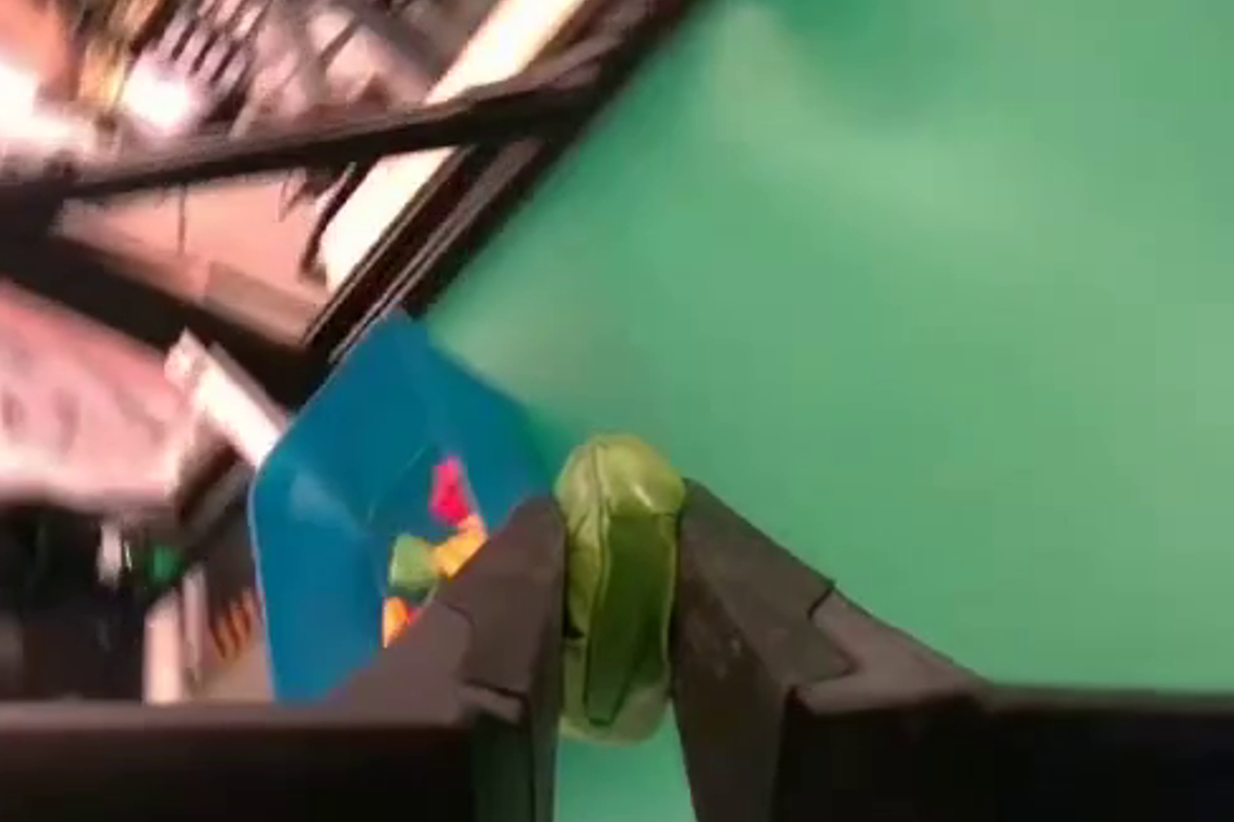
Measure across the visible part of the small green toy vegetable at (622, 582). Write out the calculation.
Real size ≈ 3.5 cm
Edges: (622, 436), (622, 744)
Size in the image = 744 - 436 = 308 px
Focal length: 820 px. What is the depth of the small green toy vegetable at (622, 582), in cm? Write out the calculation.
Depth = focal length × real size / size in the image = 820 × 3.5 / 308 = 9.3 cm
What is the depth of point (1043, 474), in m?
0.226
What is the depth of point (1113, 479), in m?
0.213
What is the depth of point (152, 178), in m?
0.426
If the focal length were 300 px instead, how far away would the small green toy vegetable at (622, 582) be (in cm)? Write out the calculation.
Depth = focal length × real size / size in the image = 300 × 3.5 / 308 = 3.4 cm
